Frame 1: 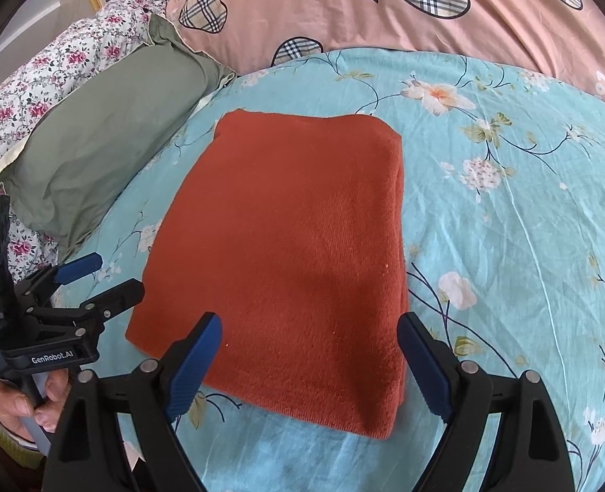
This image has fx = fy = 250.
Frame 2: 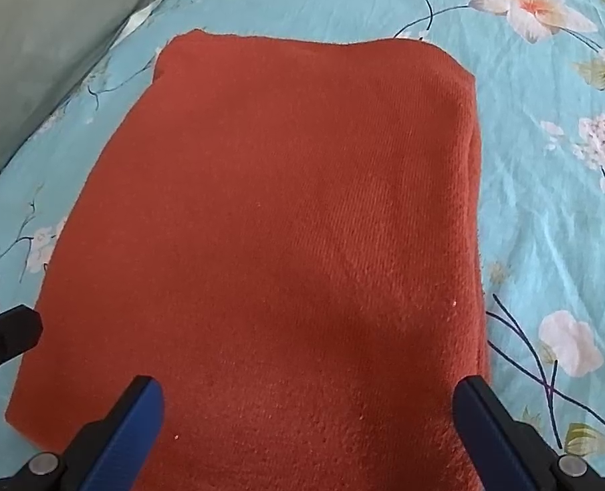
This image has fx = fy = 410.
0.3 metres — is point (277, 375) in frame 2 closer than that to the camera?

Yes.

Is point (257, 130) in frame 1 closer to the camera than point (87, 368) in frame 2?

No.

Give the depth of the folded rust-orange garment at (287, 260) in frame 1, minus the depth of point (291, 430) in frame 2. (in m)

0.033 metres.

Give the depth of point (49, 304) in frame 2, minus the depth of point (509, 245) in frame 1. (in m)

0.042 metres.

